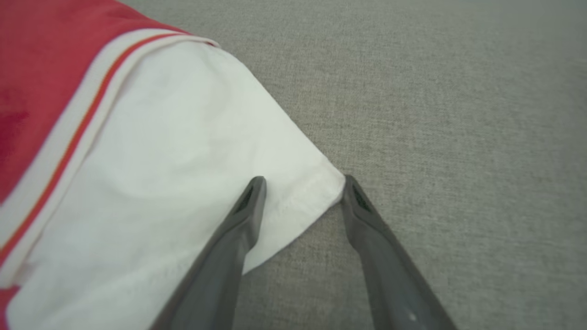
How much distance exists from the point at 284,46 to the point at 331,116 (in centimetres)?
7.0

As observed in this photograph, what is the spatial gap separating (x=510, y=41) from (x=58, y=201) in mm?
290

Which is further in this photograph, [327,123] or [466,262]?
[327,123]

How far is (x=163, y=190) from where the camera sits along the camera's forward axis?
0.308 ft

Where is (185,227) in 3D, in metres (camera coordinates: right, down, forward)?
(-0.043, 0.026, 0.091)

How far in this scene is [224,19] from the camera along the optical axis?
0.581ft

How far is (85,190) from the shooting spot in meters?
0.090

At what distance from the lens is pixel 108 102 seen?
0.318 ft

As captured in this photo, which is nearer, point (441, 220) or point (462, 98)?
point (441, 220)

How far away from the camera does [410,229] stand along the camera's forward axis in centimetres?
9.4

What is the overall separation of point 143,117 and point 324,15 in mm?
157

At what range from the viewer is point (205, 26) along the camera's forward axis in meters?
0.172

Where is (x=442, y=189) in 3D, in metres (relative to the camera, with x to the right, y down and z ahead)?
(0.068, 0.012, 0.101)

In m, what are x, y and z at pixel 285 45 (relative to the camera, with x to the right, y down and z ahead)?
(-0.005, -0.083, 0.156)

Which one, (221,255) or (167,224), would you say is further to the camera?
(167,224)

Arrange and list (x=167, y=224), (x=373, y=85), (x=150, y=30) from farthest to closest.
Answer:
1. (x=373, y=85)
2. (x=150, y=30)
3. (x=167, y=224)

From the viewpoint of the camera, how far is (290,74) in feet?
0.461

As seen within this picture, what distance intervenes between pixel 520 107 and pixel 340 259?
13.9cm

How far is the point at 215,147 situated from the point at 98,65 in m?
0.064

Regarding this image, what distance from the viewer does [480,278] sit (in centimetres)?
8.4

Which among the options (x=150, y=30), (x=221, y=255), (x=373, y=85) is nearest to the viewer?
(x=221, y=255)

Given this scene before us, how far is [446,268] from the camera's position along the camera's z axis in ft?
0.284

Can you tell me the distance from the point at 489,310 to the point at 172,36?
184 mm
